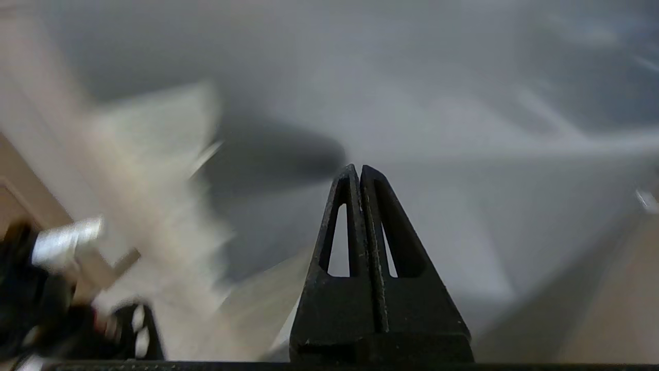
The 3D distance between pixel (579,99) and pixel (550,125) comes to five centimetres.
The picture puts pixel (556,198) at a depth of fifty-four centimetres.
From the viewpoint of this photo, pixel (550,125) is forty-seven centimetres away.
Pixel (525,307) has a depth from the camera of seventy-two centimetres.
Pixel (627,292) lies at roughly sixty-eight centimetres from the camera.
